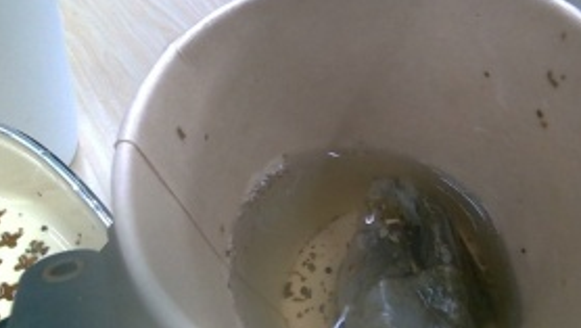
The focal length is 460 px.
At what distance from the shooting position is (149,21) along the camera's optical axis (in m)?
0.46

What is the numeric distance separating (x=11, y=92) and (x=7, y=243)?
10.0 cm

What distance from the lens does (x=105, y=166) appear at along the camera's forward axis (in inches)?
13.27

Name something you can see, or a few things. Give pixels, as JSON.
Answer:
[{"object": "cup", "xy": [404, 72]}, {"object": "wet tea bag", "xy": [408, 285]}]

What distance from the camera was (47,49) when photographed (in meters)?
0.25

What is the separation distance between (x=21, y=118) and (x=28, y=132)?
0.01 meters

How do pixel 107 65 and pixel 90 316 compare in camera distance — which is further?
pixel 107 65

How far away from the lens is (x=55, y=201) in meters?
0.18

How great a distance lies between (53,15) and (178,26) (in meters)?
0.23

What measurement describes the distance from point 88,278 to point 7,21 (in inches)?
7.96

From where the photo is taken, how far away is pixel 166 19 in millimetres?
469

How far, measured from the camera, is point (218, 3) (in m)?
0.51

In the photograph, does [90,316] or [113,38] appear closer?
[90,316]

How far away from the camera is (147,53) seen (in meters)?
0.43

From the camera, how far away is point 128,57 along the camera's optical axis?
41.9 cm

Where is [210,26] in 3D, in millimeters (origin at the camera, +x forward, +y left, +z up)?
(94, 17, 29)

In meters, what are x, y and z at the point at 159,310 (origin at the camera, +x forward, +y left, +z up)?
(0.062, 0.017, -0.019)
